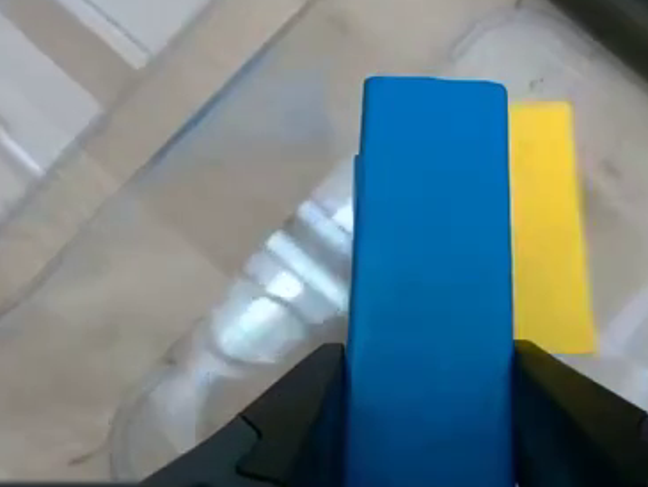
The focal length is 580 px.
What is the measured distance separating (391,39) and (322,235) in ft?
0.257

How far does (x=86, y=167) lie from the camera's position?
8.27 inches

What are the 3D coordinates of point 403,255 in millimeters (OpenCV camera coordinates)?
(14, 2, 100)

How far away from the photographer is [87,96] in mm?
214

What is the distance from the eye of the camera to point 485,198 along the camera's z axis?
0.103 metres

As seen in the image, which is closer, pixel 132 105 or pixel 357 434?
pixel 357 434

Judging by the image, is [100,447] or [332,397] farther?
[100,447]

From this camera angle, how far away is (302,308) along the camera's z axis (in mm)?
199

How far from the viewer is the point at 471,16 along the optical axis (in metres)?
0.217

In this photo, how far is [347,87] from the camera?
0.213 m

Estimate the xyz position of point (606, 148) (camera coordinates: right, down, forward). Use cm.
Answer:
(10.4, -3.5, 20.5)

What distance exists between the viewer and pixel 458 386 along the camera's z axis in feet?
0.299

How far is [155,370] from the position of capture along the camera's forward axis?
7.76 inches

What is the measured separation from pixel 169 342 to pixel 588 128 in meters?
0.167

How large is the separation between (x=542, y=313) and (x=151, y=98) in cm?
15.3

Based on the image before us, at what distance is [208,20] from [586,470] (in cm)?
20.1

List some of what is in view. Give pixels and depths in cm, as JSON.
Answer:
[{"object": "blue rectangular block", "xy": [434, 315], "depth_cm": 9.6}, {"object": "yellow block", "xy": [549, 226], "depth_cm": 16.7}]
